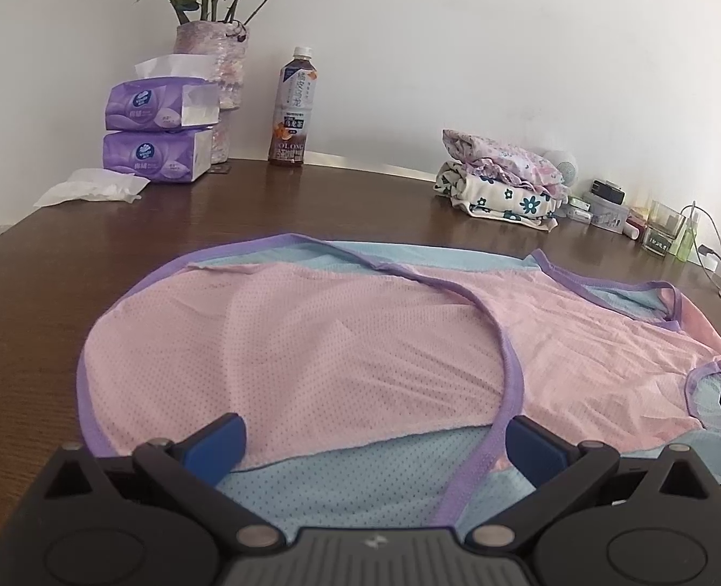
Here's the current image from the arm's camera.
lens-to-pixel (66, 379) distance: 0.161 m.
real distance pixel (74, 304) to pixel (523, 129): 0.809 m.
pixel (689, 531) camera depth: 0.043 m.
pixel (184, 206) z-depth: 0.405 m.
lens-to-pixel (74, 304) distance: 0.217 m.
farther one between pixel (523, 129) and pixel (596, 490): Pixel (523, 129).
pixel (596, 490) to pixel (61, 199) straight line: 0.542 m.
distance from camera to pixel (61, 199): 0.378 m.
